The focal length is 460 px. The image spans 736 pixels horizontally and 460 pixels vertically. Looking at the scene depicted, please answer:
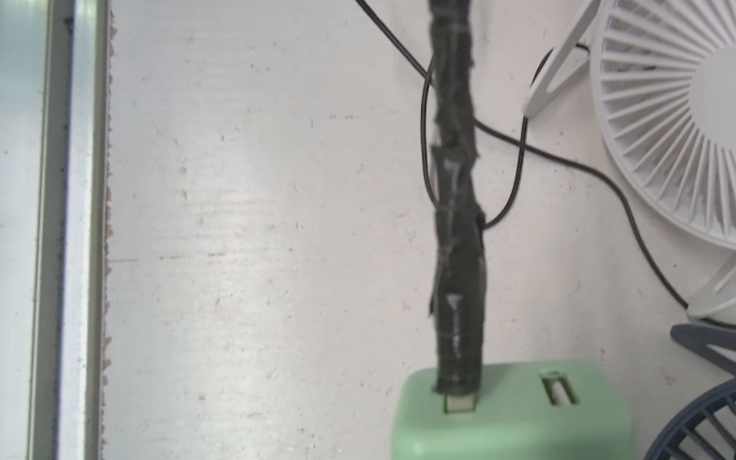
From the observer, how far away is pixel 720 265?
0.675ft

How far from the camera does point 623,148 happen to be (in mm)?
186

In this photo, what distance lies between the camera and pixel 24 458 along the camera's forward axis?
0.673 feet

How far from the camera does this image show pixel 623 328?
202mm

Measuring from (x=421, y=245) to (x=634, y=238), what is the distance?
111 mm

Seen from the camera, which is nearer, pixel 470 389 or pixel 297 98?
pixel 470 389

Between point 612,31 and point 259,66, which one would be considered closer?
point 612,31

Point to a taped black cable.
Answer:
[453, 114]

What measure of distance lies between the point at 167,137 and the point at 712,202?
23.9cm

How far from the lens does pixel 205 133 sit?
231 mm

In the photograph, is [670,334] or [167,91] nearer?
[670,334]

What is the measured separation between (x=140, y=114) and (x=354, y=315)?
125 millimetres

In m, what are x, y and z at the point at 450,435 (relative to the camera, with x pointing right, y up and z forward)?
(0.012, -0.028, 0.064)

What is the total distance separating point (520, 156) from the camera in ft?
0.726

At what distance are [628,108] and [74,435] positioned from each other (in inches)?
9.94

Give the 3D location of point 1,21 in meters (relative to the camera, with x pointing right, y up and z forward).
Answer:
(-0.150, 0.082, 0.244)

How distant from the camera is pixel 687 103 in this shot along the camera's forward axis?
0.153 meters

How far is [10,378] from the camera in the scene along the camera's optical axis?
21.2cm
